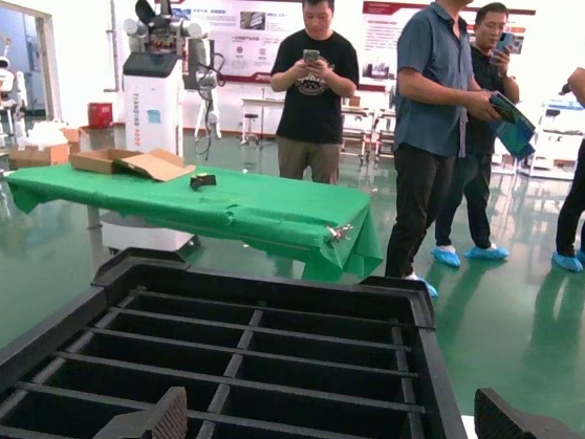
**How far into the scene is the spot at pixel [87, 144], counting from the camera? I need it in feet.**
The camera is 19.0 feet from the spot at pixel [87, 144].

**Distance, the spot at pixel [547, 14] to the spot at pixel [485, 170]? I need it in feet.**
It's about 15.5 feet.

**Is the dividers at [265, 366] less than 0.7 feet away from where the picture was taken?**
no

